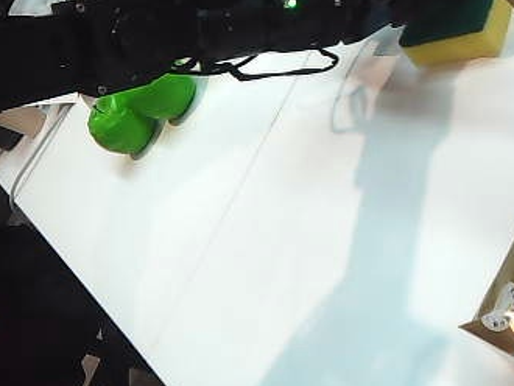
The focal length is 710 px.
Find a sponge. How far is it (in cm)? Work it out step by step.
Position in the image: (463, 31)
Endpoints: (443, 7), (475, 56)
Size in pixels = √((475 - 443)² + (56 - 7)²) = 59 px
True size ≈ 4.3 cm
Distance = focal length · true size / size in pixels = 710 · 4.3 / 59 = 51.7 cm
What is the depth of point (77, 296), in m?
1.859
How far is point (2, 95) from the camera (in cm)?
42.5
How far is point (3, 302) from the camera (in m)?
1.799
